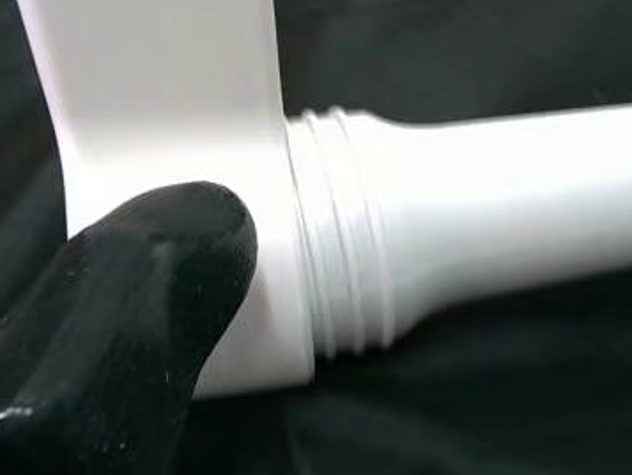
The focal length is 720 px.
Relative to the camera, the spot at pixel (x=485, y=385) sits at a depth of 5.1 inches.
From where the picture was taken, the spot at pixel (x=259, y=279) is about 4.6 inches away.
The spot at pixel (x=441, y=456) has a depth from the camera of 4.7 inches.
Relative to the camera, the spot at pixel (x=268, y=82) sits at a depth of 4.6 inches.
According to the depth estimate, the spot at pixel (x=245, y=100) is 4.6 inches from the camera.
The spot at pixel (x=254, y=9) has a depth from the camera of 4.4 inches.
